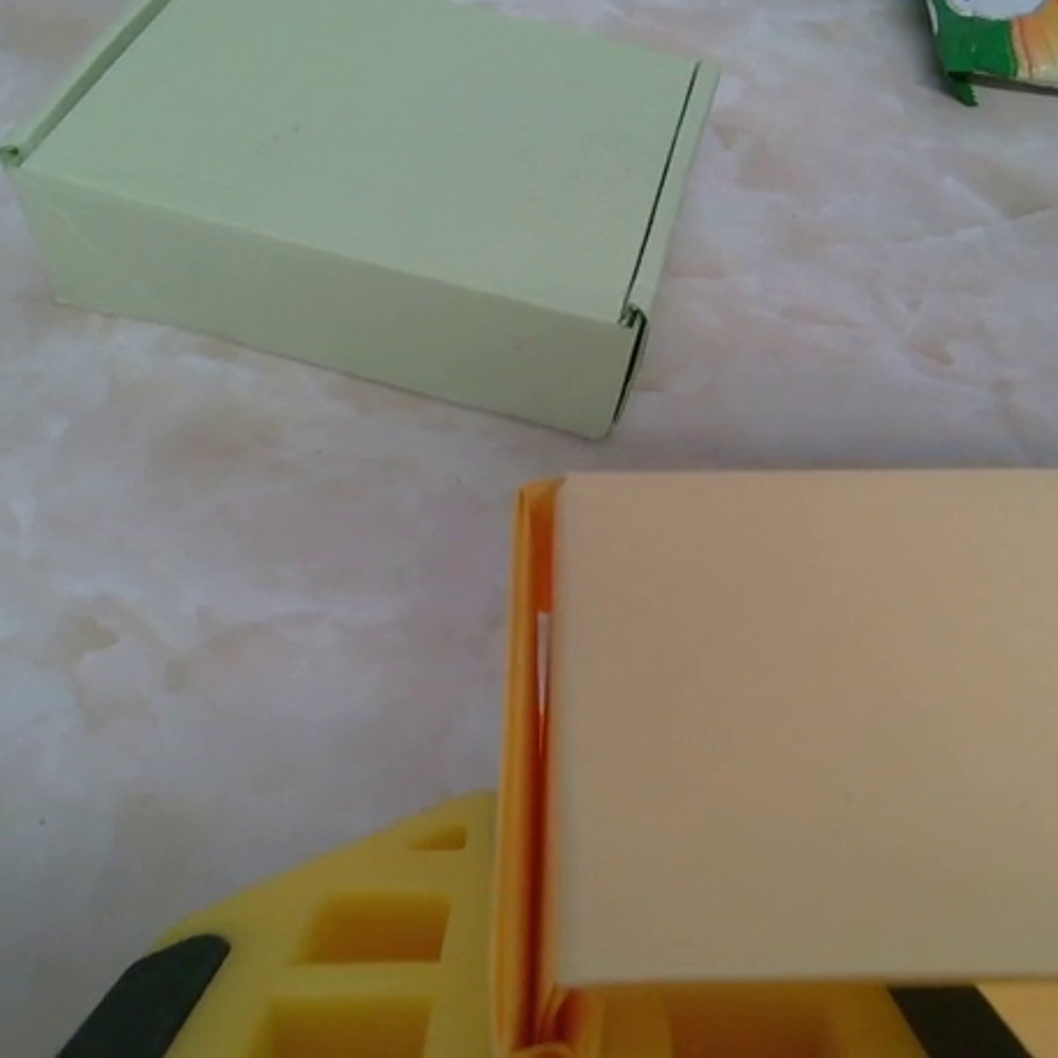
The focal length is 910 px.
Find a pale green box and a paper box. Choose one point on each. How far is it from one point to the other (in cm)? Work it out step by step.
Pale green box: pixel (387, 184), depth ~ 21.1 cm
Paper box: pixel (857, 732), depth ~ 5.8 cm
Difference in the image plane ~ 10.5 cm
Depth difference = 21.1 - 5.8 = 15.3 cm
Total distance = sqrt(difference in the image plane**2 + depth difference**2) = sqrt(10.5**2 + 15.3**2) = 18.6 cm
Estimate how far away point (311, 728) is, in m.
0.184
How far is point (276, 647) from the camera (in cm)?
19.2
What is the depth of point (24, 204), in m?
0.210
